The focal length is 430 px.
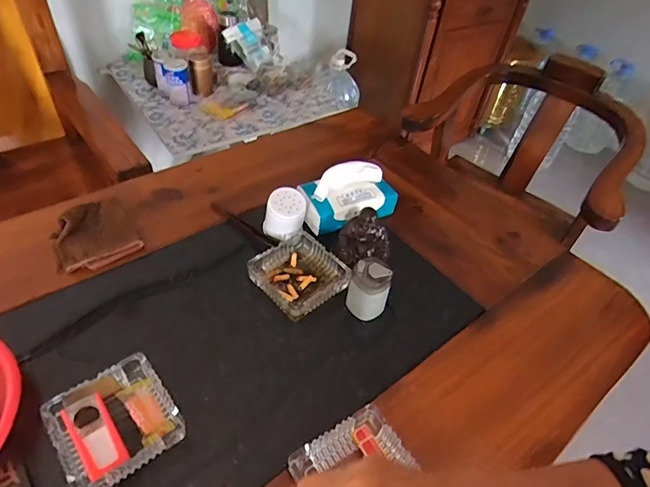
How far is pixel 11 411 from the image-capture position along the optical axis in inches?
19.24

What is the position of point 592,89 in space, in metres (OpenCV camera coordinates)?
(0.737, -0.424, 1.200)

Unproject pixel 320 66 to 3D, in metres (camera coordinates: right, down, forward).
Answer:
(-0.021, -0.814, 2.002)

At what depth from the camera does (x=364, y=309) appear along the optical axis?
0.623 meters

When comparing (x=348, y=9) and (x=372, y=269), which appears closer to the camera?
(x=372, y=269)

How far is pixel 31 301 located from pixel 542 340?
748 mm

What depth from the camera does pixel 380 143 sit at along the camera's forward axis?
3.407 ft

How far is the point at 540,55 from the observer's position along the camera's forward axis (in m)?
2.281

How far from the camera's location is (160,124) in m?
1.241

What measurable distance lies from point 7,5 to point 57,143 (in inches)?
14.53

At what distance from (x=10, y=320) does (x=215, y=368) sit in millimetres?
301

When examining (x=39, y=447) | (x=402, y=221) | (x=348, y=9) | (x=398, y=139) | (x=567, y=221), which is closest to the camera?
(x=39, y=447)

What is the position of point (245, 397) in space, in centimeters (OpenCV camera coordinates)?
(-10.3, 19.9, 56.0)

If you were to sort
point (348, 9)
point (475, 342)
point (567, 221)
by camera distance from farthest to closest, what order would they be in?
1. point (348, 9)
2. point (567, 221)
3. point (475, 342)

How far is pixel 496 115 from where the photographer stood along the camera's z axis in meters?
2.291

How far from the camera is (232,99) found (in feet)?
4.503

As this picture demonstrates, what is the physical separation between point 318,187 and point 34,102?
1.144 m

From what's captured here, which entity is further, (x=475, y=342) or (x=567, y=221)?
(x=567, y=221)

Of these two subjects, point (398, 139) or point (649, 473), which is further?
point (398, 139)

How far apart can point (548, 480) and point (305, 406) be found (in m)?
0.327

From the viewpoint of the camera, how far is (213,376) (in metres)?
0.576

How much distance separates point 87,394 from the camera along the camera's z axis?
50.7 cm

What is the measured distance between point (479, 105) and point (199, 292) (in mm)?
1878
